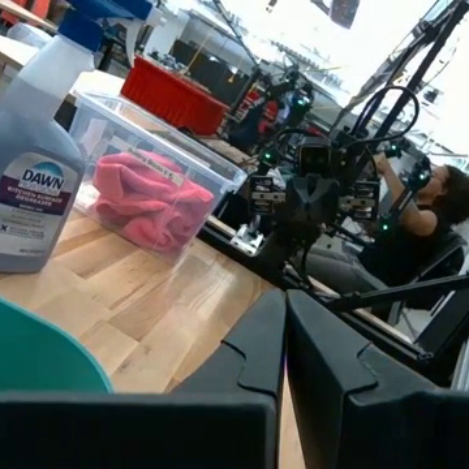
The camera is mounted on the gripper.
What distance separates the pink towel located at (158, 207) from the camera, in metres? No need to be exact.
That's 0.60m.

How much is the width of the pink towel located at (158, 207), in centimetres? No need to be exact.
17cm or so.

